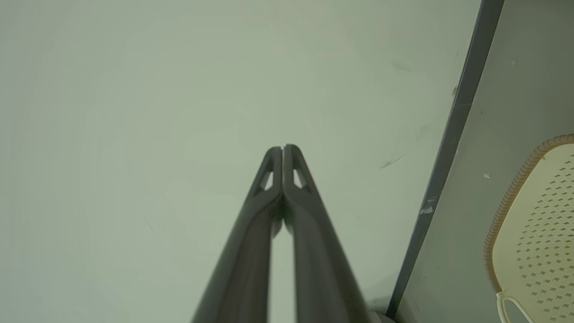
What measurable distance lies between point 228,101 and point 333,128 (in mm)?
237

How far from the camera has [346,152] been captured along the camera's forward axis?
2.184 ft

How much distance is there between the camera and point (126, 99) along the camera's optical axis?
0.490 m

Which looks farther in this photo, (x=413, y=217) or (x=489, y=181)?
(x=413, y=217)

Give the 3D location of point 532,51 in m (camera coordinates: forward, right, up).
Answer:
(0.469, 0.417, 0.186)

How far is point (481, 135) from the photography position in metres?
0.616

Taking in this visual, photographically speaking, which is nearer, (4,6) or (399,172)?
(4,6)

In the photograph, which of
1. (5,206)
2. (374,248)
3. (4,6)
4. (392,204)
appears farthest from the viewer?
(374,248)

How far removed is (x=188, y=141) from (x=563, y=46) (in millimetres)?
661

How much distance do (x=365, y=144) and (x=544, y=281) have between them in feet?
1.230

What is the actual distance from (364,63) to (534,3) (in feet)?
0.926

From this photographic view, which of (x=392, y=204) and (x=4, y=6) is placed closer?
(x=4, y=6)

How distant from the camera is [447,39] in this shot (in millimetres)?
527

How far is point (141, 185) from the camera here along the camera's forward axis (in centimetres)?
61.7

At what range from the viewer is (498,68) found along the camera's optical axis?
542 mm

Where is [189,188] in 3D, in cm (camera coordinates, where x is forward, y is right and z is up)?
(65.1, -22.9, -6.5)

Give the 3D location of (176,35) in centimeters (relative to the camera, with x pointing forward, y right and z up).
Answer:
(44.2, -18.3, 21.1)

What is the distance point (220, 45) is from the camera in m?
0.466

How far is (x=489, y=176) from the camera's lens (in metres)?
0.615

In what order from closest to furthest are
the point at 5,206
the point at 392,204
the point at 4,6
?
the point at 4,6, the point at 5,206, the point at 392,204

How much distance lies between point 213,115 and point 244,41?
160 mm

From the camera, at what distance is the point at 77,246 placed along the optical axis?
69.2 centimetres

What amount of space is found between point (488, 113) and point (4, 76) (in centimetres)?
90.9
